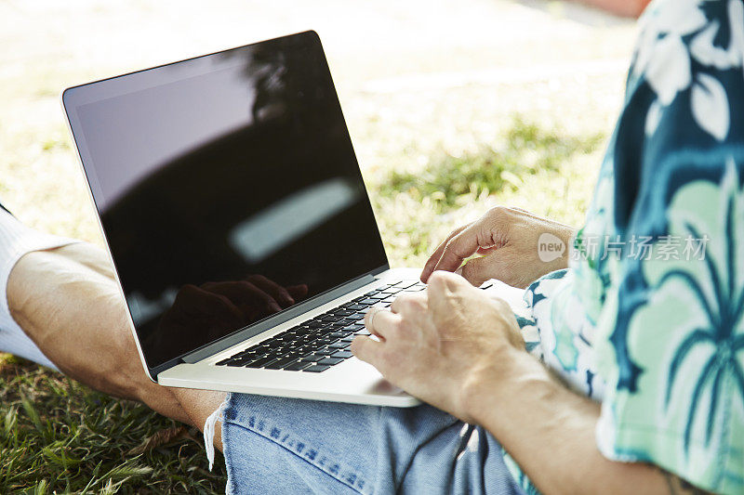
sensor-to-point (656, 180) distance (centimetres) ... 77.8
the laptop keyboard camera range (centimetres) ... 106.8
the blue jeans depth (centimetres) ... 95.0
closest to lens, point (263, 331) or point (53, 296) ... point (263, 331)
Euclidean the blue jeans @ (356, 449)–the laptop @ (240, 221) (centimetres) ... 26.9
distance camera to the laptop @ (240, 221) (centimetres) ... 110.6
